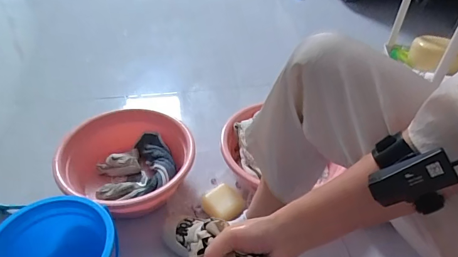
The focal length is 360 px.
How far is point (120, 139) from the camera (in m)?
0.775
